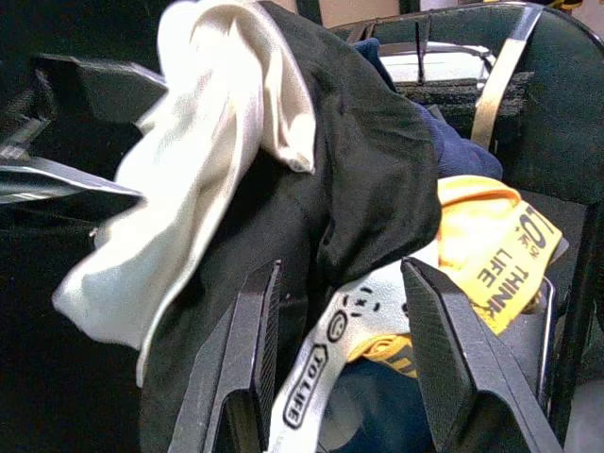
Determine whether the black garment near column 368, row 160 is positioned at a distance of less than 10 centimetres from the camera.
no

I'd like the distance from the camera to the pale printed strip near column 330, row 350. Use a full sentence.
Relative to the camera, the pale printed strip near column 330, row 350 sits at a depth of 17.8 centimetres.

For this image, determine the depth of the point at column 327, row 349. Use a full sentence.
Measured from the camera, the point at column 327, row 349 is 17.8 centimetres away.

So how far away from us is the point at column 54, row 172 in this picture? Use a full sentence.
From the viewpoint of this photo, the point at column 54, row 172 is 14.1 centimetres away.

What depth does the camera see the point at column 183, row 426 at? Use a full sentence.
From the viewpoint of this photo, the point at column 183, row 426 is 6.4 centimetres away.

